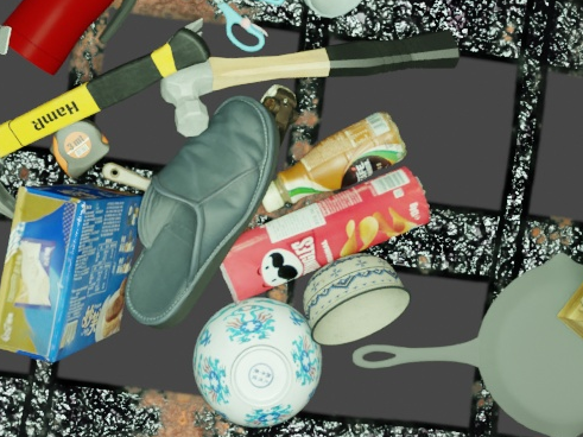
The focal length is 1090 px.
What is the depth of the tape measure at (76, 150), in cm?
118.6
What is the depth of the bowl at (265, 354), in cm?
118.0
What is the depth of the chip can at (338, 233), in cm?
118.5
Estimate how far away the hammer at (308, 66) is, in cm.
117.1
